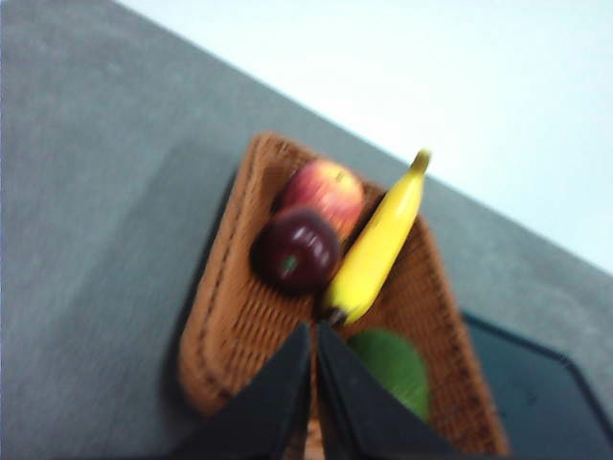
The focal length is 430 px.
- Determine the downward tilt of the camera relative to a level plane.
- 30°
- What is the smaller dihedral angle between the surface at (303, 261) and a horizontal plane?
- 71°
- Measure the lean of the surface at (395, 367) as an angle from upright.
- 75°
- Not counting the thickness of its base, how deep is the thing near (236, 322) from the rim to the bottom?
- 56 mm
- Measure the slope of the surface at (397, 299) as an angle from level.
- 70°
